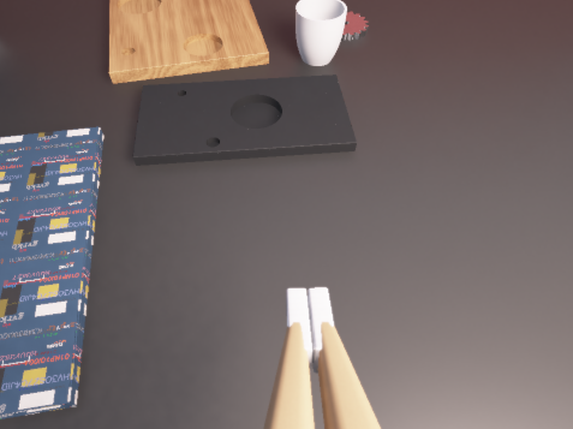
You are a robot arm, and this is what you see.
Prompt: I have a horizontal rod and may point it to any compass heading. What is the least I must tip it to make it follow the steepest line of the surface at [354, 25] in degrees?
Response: 1

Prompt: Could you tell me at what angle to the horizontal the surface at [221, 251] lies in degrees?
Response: 0

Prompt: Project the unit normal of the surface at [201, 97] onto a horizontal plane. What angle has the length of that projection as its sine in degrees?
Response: 0

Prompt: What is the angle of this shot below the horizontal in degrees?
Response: 53

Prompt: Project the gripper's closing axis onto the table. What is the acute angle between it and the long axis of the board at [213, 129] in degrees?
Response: 5

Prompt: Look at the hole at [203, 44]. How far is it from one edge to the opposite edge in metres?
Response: 0.04

